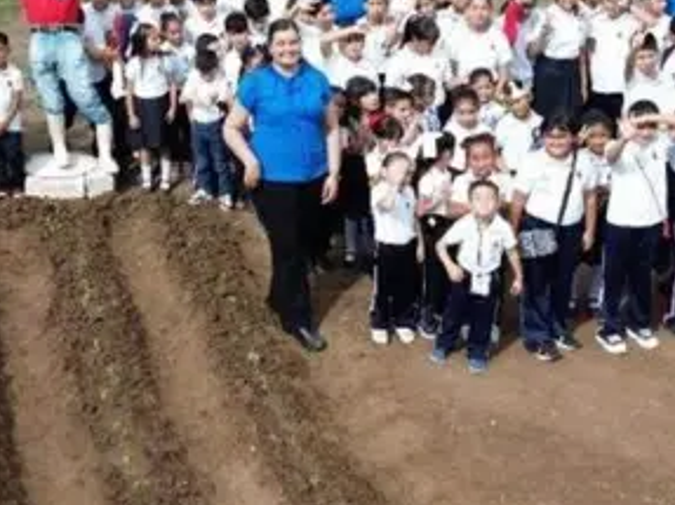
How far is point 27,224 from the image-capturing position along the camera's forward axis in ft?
32.5

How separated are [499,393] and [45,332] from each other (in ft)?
9.12

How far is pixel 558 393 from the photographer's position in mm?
7734

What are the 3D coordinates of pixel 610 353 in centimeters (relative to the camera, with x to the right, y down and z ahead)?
(161, 59, 818)

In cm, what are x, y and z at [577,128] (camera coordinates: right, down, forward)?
(141, -73, 805)

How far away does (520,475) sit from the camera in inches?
274

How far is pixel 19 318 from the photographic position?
865 centimetres

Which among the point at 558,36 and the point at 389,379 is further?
the point at 558,36

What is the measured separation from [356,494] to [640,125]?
2670 millimetres

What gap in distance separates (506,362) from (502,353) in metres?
0.12

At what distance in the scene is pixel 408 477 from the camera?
6973 millimetres

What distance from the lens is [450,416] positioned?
7497 mm

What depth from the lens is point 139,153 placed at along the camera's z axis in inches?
412

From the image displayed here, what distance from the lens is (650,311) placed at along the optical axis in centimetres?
830

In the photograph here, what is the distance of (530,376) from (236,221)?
293 centimetres

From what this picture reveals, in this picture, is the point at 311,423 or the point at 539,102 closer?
the point at 311,423

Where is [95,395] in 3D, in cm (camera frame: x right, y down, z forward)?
(-134, 79, 766)

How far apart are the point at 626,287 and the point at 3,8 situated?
9550 millimetres

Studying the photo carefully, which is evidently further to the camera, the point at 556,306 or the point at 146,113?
the point at 146,113

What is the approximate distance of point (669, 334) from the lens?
27.6 ft

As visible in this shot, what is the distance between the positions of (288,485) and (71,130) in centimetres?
574
